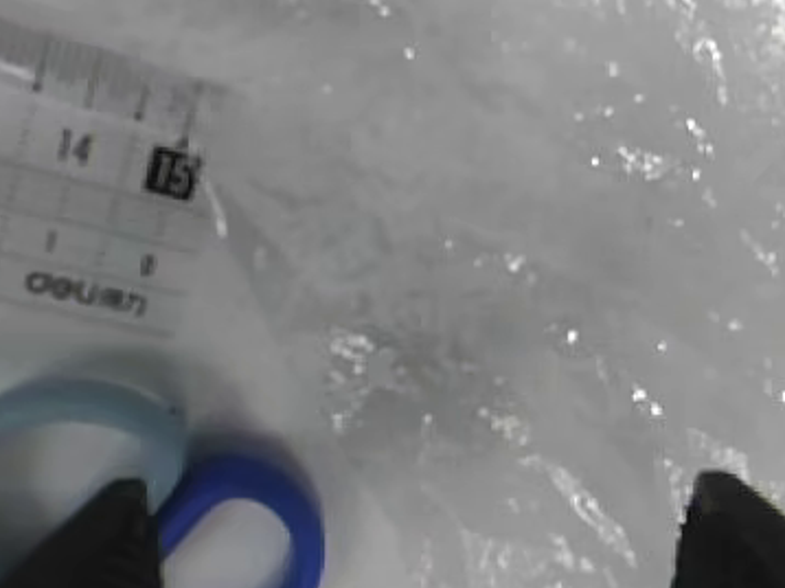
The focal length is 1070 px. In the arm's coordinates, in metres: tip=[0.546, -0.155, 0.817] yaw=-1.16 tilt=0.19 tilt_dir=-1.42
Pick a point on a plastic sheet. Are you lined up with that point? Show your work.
Plastic sheet: pixel (564, 255)
Where the gripper would land: (379, 393)
Error right in the picture ≈ 0.024 m
Error up in the picture ≈ 0.018 m
Picture right, in the arm's axes = (cos(yaw), sin(yaw)) = (cos(-1.16), sin(-1.16)) = (0.399, -0.917)
Picture up, in the arm's axes = (-sin(yaw), cos(yaw)) = (0.917, 0.399)
Move = error right × picture right + error up × picture up = 0.024 × (0.399, -0.917) + 0.018 × (0.917, 0.399) = (0.026, -0.015) m
Goal = tip + move = (0.546, -0.155) + (0.026, -0.015) = (0.572, -0.170) m
Distance to move = √(0.026² + (-0.015)²) = 0.030 m
Lined up (within 0.02 m)? 0.030 ≥ 0.02, so no
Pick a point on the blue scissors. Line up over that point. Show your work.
Blue scissors: pixel (185, 492)
Where the gripper would land: (379, 393)
Error right in the picture ≈ -0.027 m
Error up in the picture ≈ -0.009 m
Picture right, in the arm's axes = (cos(yaw), sin(yaw)) = (cos(-1.16), sin(-1.16)) = (0.399, -0.917)
Picture up, in the arm's axes = (-sin(yaw), cos(yaw)) = (0.917, 0.399)
Move = error right × picture right + error up × picture up = -0.027 × (0.399, -0.917) + (-0.009) × (0.917, 0.399) = (-0.019, 0.021) m
Goal = tip + move = (0.546, -0.155) + (-0.019, 0.021) = (0.527, -0.134) m
Distance to move = √((-0.019)² + 0.021²) = 0.028 m
Lined up before moving (within 0.02 m)? 0.028 ≥ 0.02, so no
